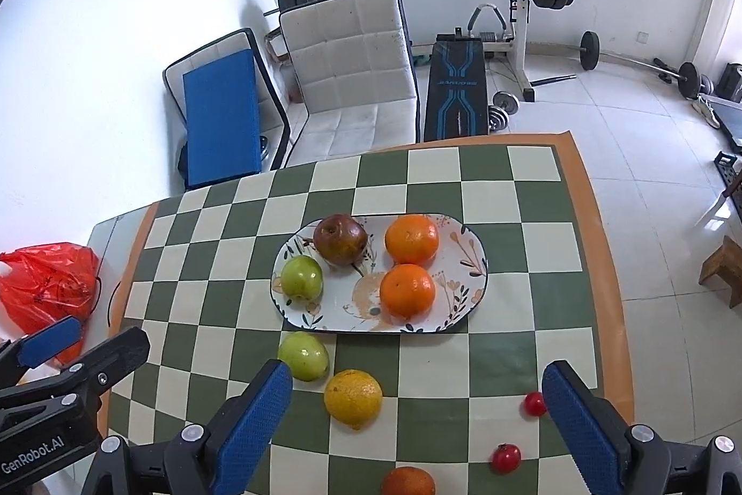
Estimate, in the real 3D scene, the distance from the plate near (474, 278) to the loose lemon near (353, 398). Answer in centimetres. -> roughly 19.2 cm
how wide the loose lemon is? Answer in centimetres. -> 6.1 cm wide.
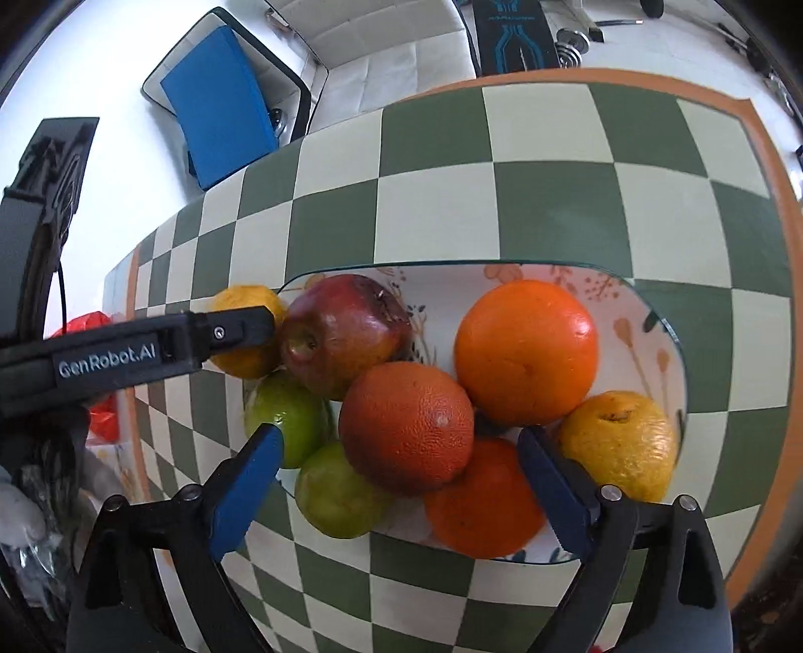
Estimate, in the real 3D scene, the distance from the dark orange near (406, 427) to the plate near (647, 307). Answer in centimetres. -> roughly 12.0 cm
how wide the dark orange is? Answer in centimetres. -> 5.0 cm wide.
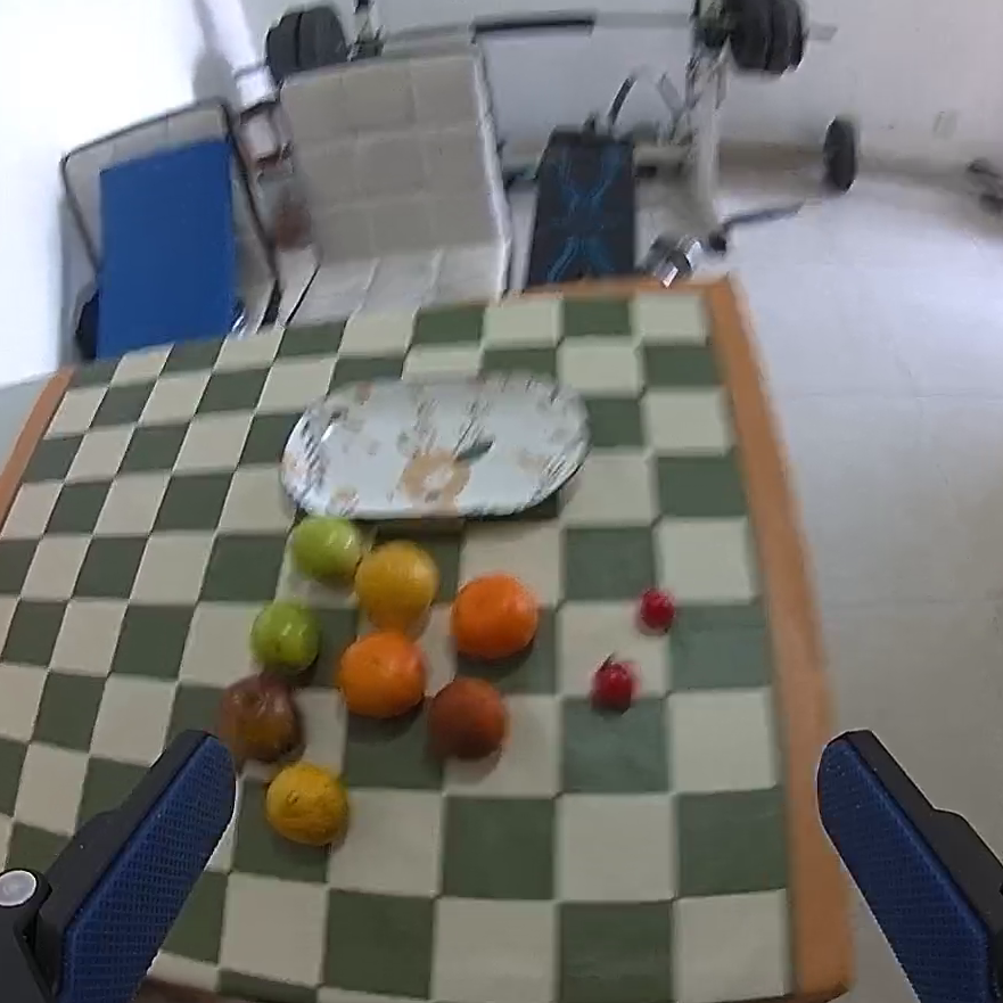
Estimate, in the real 3D scene, the distance from the empty oval patterned plate near (435, 447) to the green-and-cream checkered table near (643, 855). Answer in centimetres. -> roughly 39.1 cm
